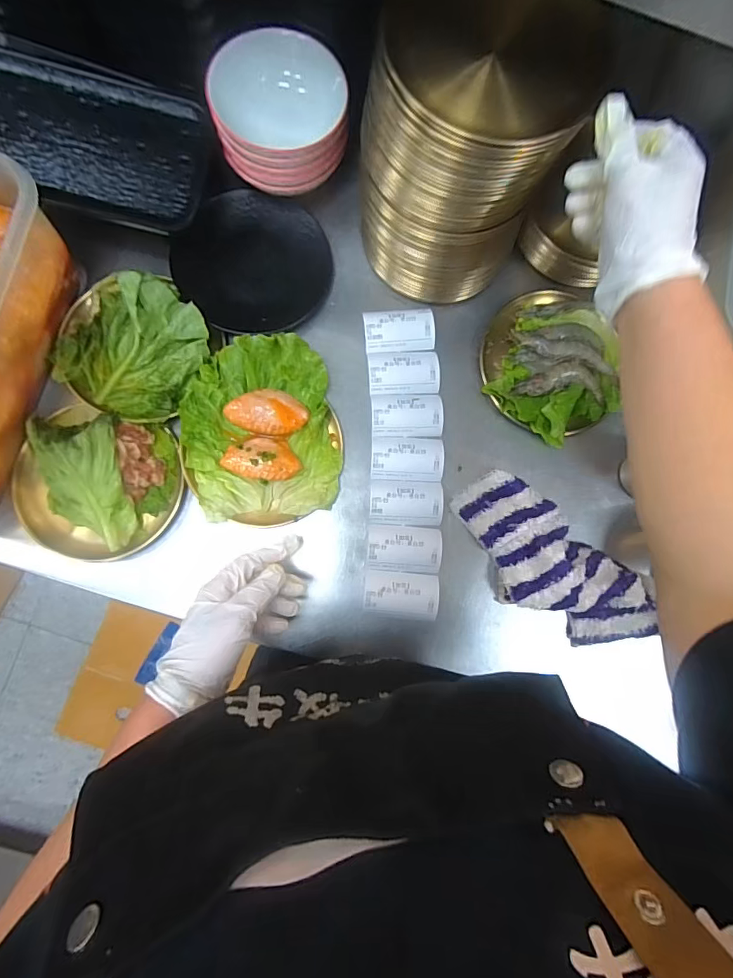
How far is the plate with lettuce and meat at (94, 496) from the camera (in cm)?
46.9
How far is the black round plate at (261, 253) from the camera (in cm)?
51.9
